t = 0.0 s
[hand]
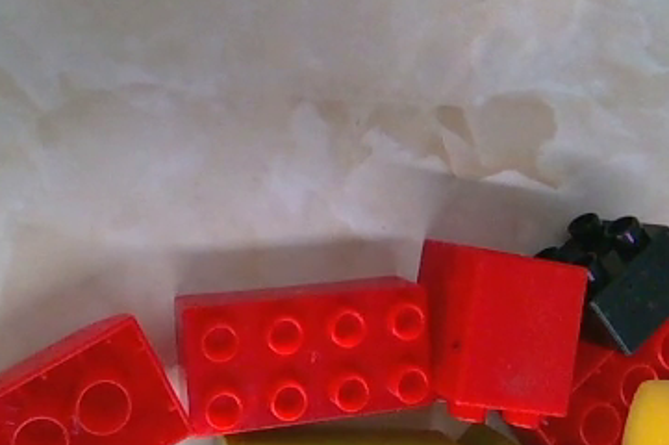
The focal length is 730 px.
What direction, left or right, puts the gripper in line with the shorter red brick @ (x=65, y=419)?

left

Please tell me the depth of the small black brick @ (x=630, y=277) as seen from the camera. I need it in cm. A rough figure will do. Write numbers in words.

nineteen centimetres

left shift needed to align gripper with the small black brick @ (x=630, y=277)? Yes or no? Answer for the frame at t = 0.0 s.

no

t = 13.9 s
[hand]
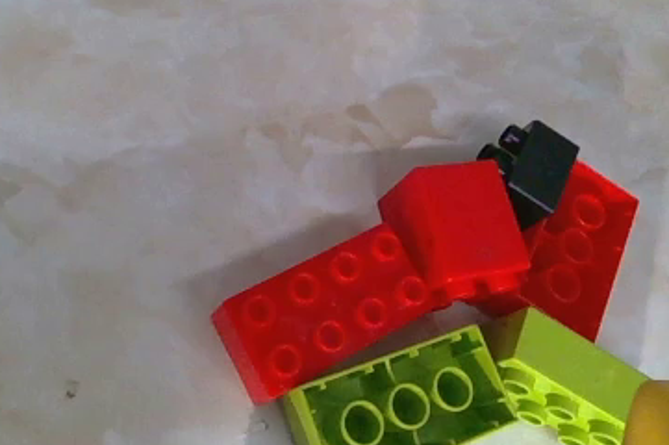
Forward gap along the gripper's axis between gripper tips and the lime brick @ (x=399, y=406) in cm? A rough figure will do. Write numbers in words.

ten centimetres

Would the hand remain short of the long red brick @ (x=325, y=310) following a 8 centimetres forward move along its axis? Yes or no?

yes

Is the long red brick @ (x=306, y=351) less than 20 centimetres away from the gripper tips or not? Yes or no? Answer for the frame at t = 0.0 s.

yes

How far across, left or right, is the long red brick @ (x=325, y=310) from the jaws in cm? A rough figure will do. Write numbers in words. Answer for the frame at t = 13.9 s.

two centimetres to the right

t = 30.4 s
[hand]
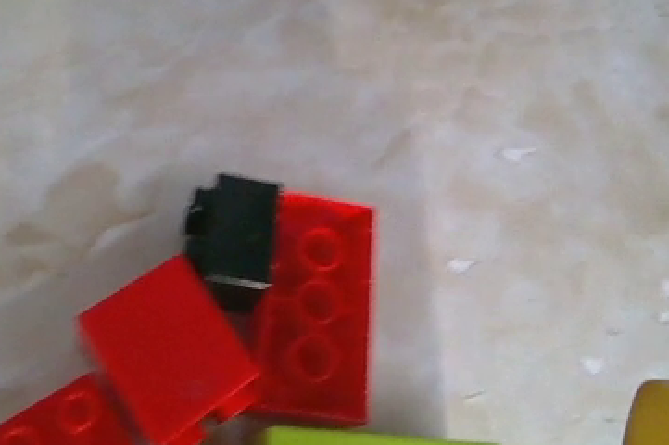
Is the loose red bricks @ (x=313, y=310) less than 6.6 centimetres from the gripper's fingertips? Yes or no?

no

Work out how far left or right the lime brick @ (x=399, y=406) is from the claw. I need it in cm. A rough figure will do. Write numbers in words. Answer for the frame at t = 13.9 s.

four centimetres to the right

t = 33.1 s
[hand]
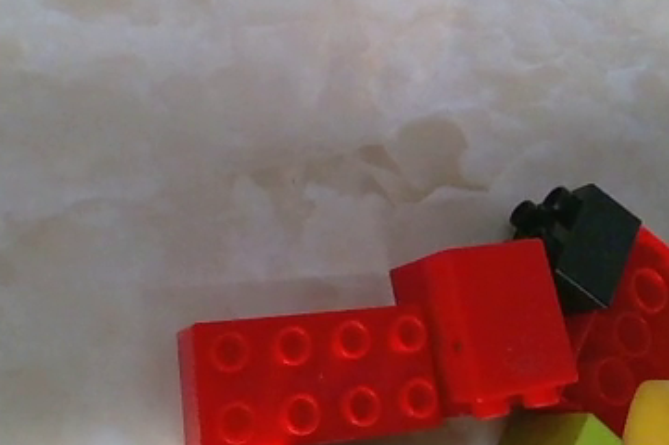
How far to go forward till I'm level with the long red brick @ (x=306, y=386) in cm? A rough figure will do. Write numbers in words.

six centimetres

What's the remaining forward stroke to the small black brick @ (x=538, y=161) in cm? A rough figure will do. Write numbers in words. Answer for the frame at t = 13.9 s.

sixteen centimetres

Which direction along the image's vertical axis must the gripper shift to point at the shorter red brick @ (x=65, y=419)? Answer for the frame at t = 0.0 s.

down

